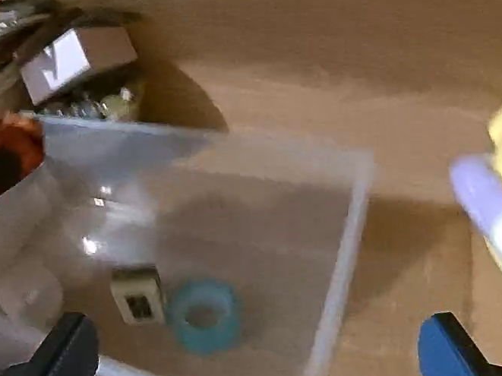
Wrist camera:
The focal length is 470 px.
The estimated depth of the small stamp-like block from the camera is 24.5 cm.
The blue tape roll measures 4.2 cm across.
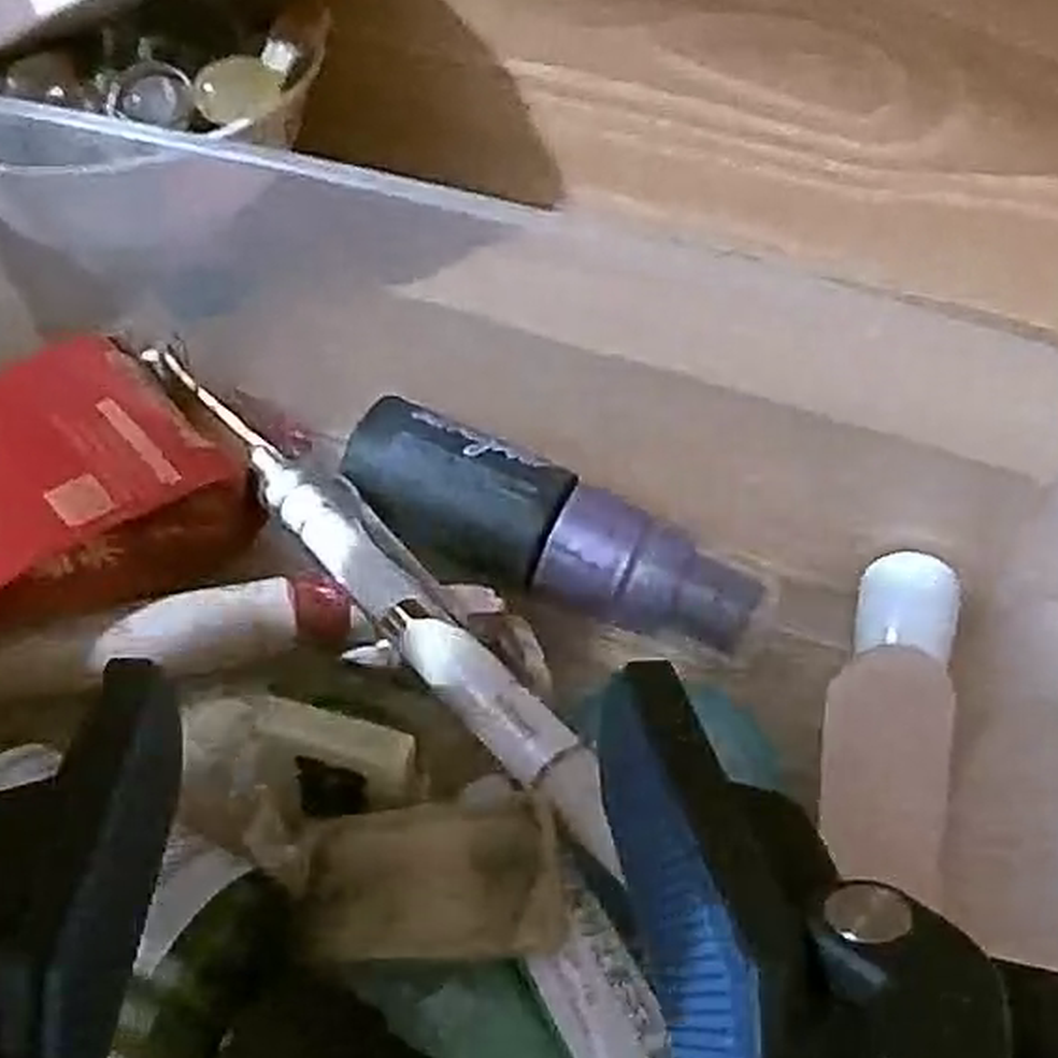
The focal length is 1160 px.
The estimated depth of the white pen from the camera is 19.9 cm.
The purple-capped tube measures 2.4 cm across.
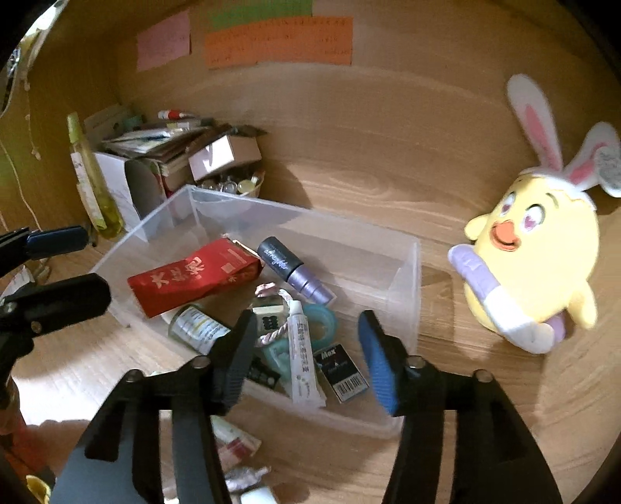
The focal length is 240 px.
The estimated depth of the red box seen at [194, 277] from the camera is 20.3 cm.
The purple tube seen at [295, 271] measures 2.4 cm across.
